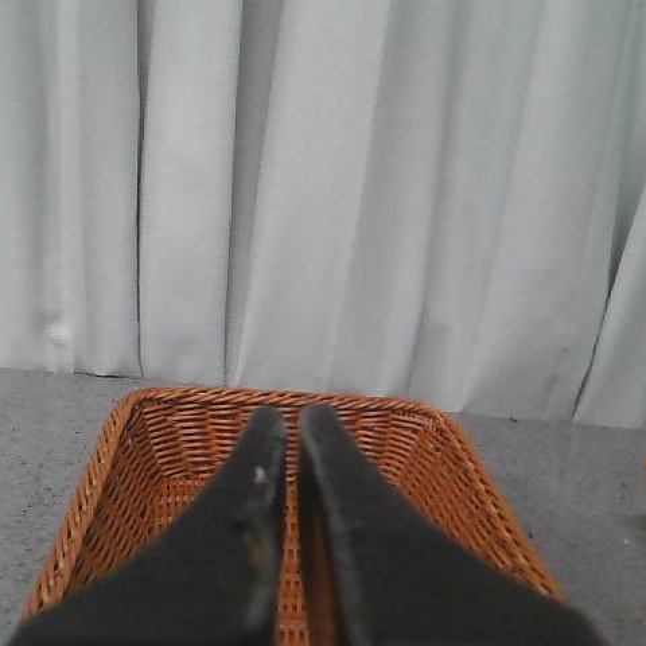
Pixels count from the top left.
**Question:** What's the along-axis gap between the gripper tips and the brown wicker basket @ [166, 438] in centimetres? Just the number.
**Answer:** 31.6

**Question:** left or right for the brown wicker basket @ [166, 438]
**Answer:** left

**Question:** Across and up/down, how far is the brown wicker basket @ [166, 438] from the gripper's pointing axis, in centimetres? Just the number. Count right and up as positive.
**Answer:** [-8.5, -19.1]

